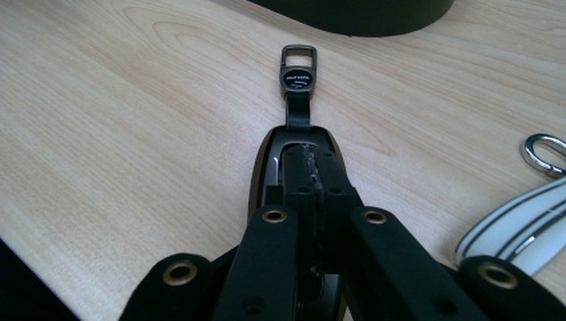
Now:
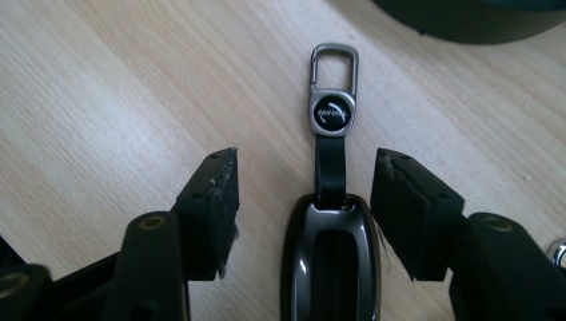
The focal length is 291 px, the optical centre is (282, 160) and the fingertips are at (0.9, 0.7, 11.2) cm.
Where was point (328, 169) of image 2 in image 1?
[295, 112]
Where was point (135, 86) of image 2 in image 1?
[133, 90]
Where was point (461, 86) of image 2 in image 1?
[391, 58]
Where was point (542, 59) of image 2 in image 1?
[440, 37]
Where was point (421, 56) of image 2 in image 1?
[355, 47]
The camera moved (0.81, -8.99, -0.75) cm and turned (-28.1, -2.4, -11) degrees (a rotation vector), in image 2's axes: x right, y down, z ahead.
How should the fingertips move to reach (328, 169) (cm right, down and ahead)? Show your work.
Match in image 1: (295, 112)
Lens distortion: small
Corrected for the turn = (295, 112) rotated by (28.1, 2.4, 11) degrees = (339, -56)
Shift in y = -56 - 169 = -225 px
Pixels from centre = -56 - 160 = -216 px
Depth = (focal length * move down - pixels from centre * move ahead) / shift = (291 * (-8.99) - (-216) * (-0.75)) / (-225) = (-2616.09 - 162) / (-225) = -2778.09 / (-225) = 12.3 cm
Right of the camera = (x - centre x) * depth / focal length = (328 - 282) * 12.3 / 291 = 1.9 cm
Down from the camera = (y - centre y) * depth / focal length = (169 - 160) * 12.3 / 291 = 0.4 cm
From the fingertips = (right, down, depth) - fingertips = (1.9, 0.4, 12.3) - (0.9, 0.7, 11.2) = (1.0, -0.3, 1.1) cm
Would closing now pinch that exact spot? maybe
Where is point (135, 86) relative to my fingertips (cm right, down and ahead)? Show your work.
Match in image 1: (133, 90)
Lens distortion: small
Corrected for the turn = (133, 90) rotated by (28.1, 2.4, 11) degrees = (139, -133)
Shift in y = -133 - 86 = -219 px
Pixels from centre = -133 - 160 = -293 px
Depth = (focal length * move down - pixels from centre * move ahead) / shift = (291 * (-8.99) - (-293) * (-0.75)) / (-219) = (-2616.09 - 219.75) / (-219) = -2835.84 / (-219) = 12.9 cm
Right of the camera = (x - centre x) * depth / focal length = (135 - 282) * 12.9 / 291 = -6.5 cm
Down from the camera = (y - centre y) * depth / focal length = (86 - 160) * 12.9 / 291 = -3.3 cm
From the fingertips = (right, down, depth) - fingertips = (-6.5, -3.3, 12.9) - (0.9, 0.7, 11.2) = (-7.4, -4.0, 1.7) cm
Would closing now pinch that exact spot? no
